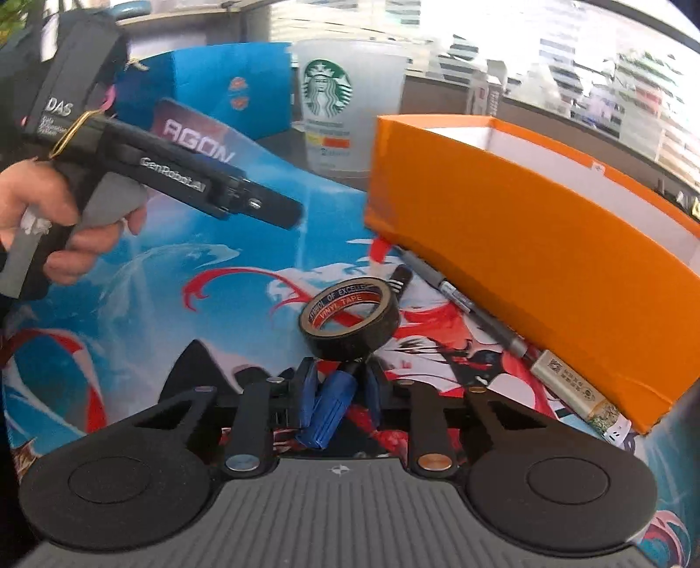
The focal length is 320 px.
* **grey pen pixel:** (473, 313)
